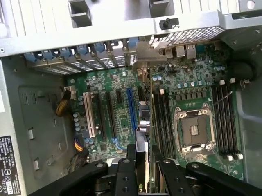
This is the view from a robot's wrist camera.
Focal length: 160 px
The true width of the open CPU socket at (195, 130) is 0.076m.
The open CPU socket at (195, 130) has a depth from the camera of 0.315m.
